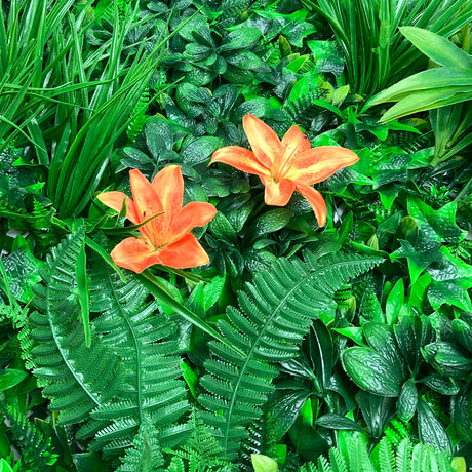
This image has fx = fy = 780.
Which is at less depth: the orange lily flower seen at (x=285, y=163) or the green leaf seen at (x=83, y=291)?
the green leaf
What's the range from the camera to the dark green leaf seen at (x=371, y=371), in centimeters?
80.3 cm
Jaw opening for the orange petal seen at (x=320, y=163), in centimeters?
3.4 cm
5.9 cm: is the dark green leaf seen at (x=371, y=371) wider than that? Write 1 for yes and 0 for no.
0
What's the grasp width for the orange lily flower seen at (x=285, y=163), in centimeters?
11.8 cm
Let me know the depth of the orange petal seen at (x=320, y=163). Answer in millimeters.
819 mm
